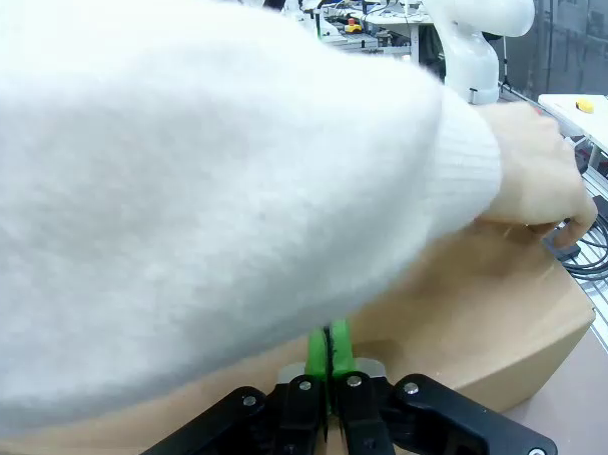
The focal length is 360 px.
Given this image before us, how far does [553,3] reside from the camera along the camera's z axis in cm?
219.8

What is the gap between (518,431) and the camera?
0.068 metres

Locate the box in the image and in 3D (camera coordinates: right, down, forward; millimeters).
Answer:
[479, 321], at (88, 47, 164)

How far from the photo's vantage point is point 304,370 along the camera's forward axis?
0.118 metres

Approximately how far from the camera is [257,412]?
89mm

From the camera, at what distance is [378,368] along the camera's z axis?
0.371 feet

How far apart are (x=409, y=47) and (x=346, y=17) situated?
473 mm

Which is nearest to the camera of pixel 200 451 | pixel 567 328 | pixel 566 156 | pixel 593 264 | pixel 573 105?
pixel 200 451

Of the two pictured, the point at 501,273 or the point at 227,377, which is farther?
the point at 501,273

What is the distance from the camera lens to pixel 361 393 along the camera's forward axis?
0.094 metres

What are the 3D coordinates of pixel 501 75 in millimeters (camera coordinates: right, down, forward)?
(1997, -1542, 3077)

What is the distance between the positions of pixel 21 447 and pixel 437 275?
0.244m

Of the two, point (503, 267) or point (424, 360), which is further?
point (503, 267)

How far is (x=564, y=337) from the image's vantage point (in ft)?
0.489

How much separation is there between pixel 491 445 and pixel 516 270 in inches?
5.71

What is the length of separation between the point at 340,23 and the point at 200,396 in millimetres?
2403

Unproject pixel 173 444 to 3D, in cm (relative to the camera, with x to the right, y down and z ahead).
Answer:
(-3.2, 5.3, 7.4)

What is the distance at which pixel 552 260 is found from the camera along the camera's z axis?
18.6 centimetres
